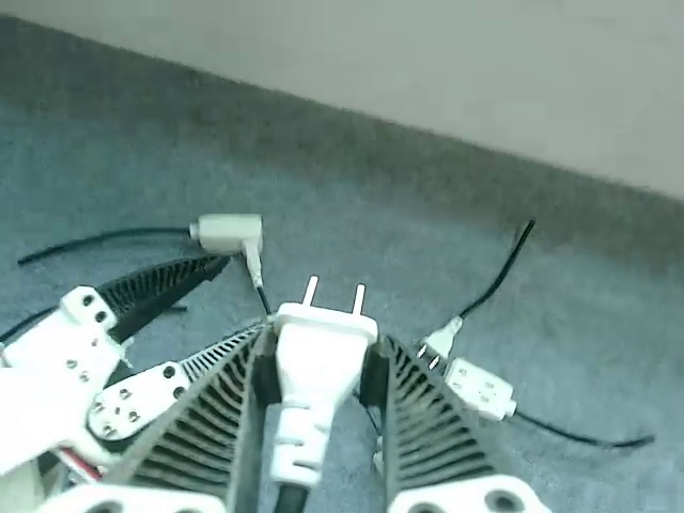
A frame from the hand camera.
Query: In this image, which is closer: the surface at (x=230, y=130) or the surface at (x=211, y=292)?
Result: The surface at (x=211, y=292), by the look of it.
Query: Which is nearer to the camera, would you say: the surface at (x=174, y=292) or the surface at (x=267, y=257)?
Result: It's the surface at (x=174, y=292).
Query: What is the depth value of the surface at (x=200, y=417)? (Unit: mm)
Result: Close to 93 mm.
Query: Camera-to-surface at (x=481, y=214) range? (Unit: mm)
Result: Somewhere near 452 mm.
Query: If I'm looking through this camera, how far away is the surface at (x=187, y=33)? (Unit: mm)
Result: I'd estimate 467 mm.
Query: how far is it the surface at (x=481, y=214) to the surface at (x=230, y=130)
(Unit: mm)
Result: Roughly 251 mm in a straight line.
